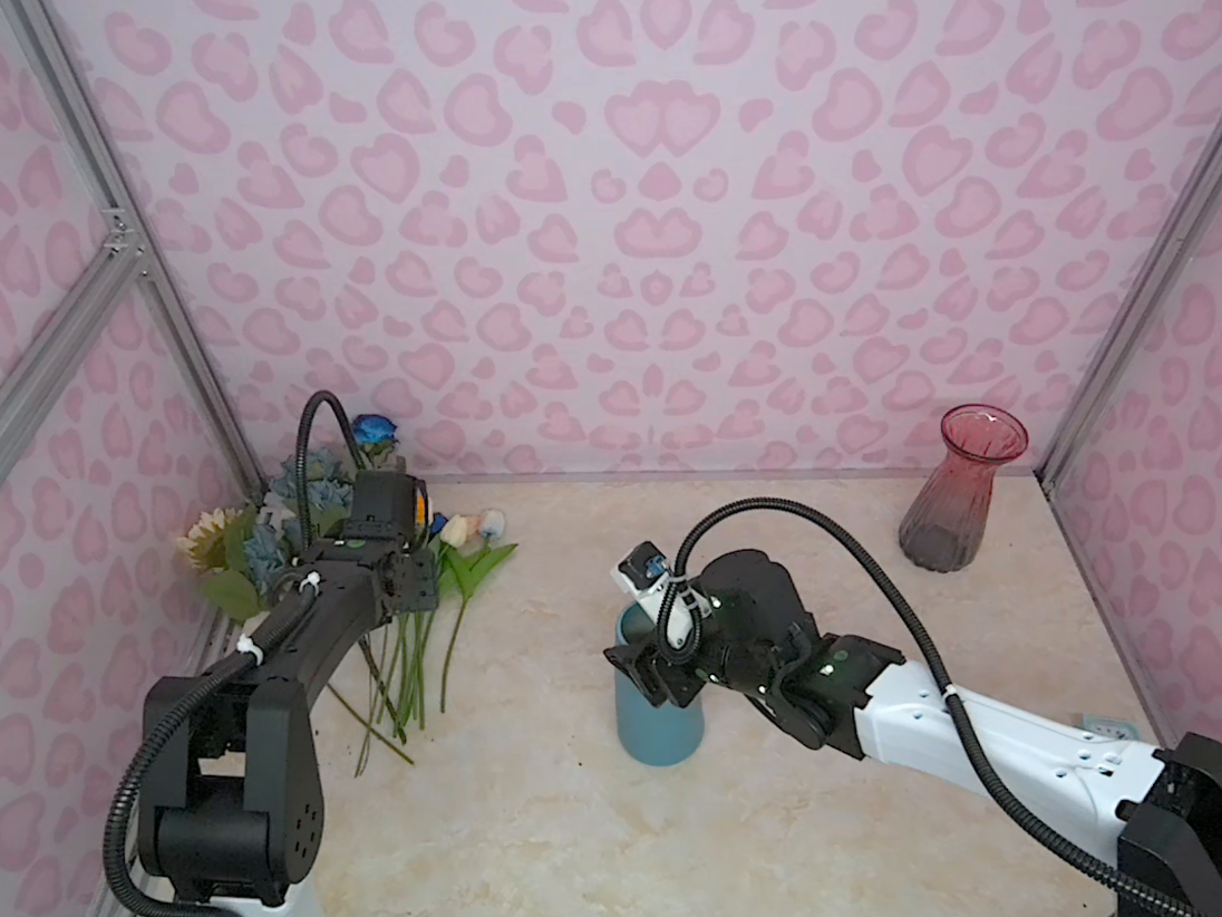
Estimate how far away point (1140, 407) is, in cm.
108.0
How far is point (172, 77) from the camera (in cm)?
83.9
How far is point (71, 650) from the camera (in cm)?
86.7
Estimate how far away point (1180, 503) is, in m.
1.01
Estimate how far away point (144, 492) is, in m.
1.00
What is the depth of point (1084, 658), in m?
1.05
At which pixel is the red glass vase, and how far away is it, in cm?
(942, 524), 106.2 cm
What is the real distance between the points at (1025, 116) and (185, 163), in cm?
90.1
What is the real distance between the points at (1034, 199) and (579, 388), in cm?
58.8
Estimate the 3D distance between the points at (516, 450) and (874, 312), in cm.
52.4
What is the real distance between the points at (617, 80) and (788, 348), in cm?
39.9
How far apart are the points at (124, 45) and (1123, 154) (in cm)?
104.5
